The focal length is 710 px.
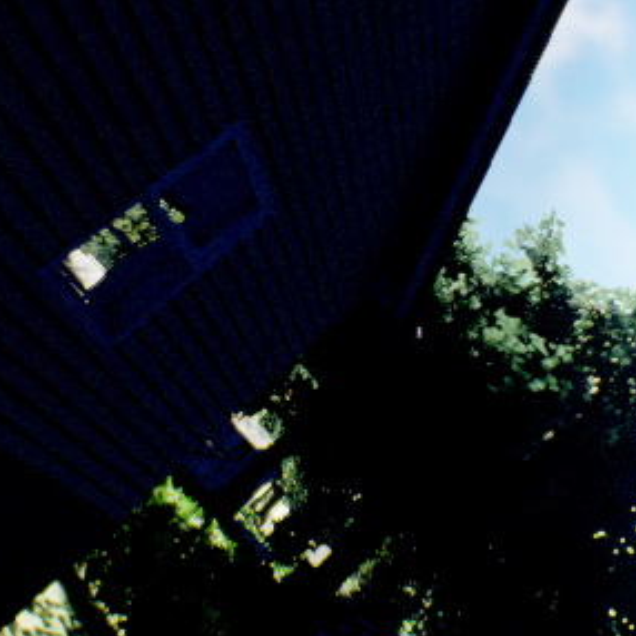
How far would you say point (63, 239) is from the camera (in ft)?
14.1

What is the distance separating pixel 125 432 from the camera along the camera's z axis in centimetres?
600

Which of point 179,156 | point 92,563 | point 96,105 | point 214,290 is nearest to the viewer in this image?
point 96,105

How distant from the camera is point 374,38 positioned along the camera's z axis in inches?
200

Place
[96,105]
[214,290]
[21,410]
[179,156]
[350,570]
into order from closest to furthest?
[96,105], [179,156], [21,410], [214,290], [350,570]

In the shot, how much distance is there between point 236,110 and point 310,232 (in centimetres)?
167

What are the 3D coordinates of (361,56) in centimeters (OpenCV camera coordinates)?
(32, -197, 511)

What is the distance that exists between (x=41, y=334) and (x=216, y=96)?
1891 millimetres

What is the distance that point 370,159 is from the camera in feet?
19.7

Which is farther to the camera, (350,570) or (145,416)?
(350,570)

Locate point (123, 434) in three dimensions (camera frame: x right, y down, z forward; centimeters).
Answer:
(-157, 90, 600)

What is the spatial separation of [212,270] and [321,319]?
1.91 metres

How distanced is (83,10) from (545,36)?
4.03 m

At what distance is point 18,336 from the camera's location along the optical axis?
14.9 feet

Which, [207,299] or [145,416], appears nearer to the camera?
[207,299]

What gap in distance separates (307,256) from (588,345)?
1490 inches

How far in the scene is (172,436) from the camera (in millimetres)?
6540

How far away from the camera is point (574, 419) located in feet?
87.8

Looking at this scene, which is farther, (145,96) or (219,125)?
(219,125)

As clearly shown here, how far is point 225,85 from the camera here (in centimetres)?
440

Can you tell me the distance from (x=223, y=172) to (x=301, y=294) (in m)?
2.55

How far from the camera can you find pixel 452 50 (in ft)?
19.2

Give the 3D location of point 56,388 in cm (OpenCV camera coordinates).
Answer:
(-180, 45, 509)
